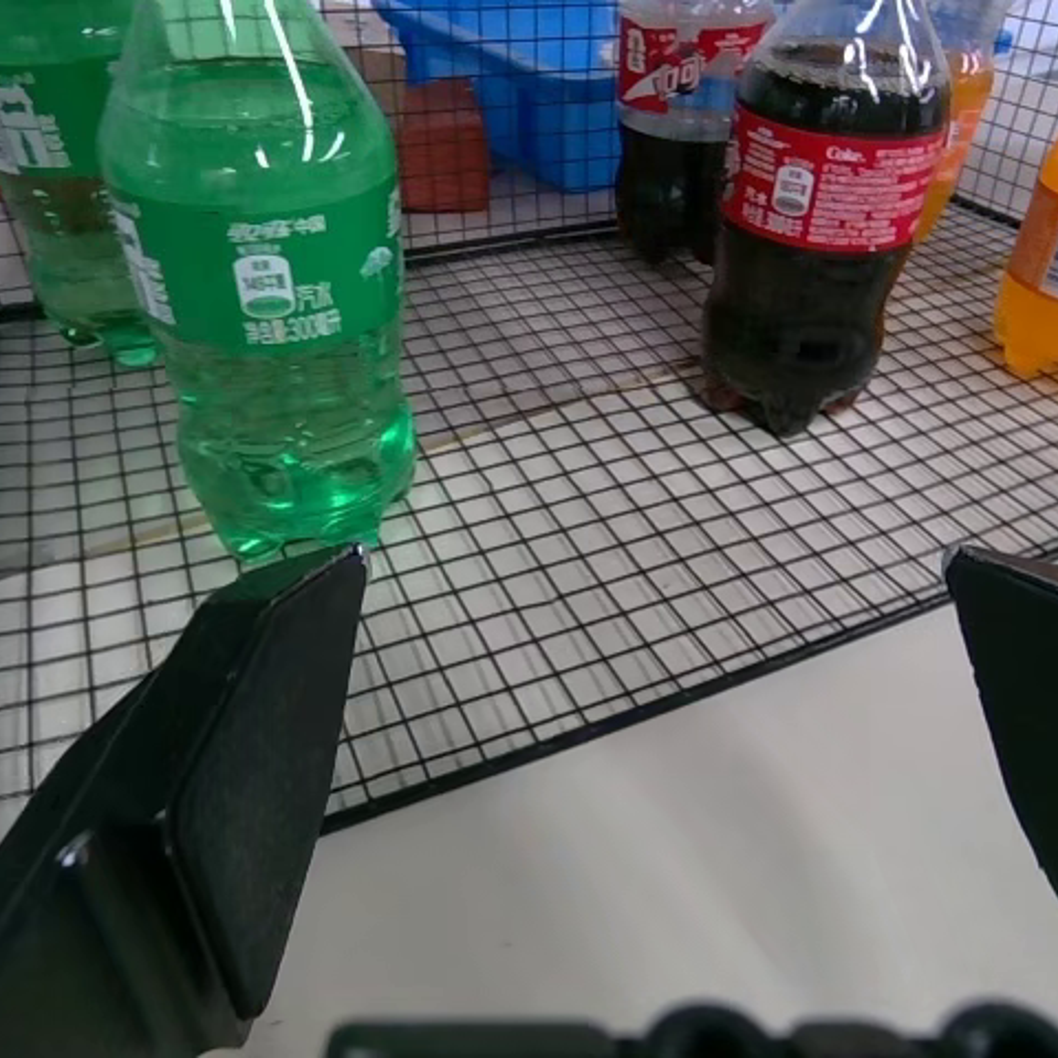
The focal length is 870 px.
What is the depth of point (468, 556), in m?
0.24
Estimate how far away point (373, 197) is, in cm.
18.8
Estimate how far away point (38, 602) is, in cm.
21.8
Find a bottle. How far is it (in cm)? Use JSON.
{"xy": [247, 142], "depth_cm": 17.3}
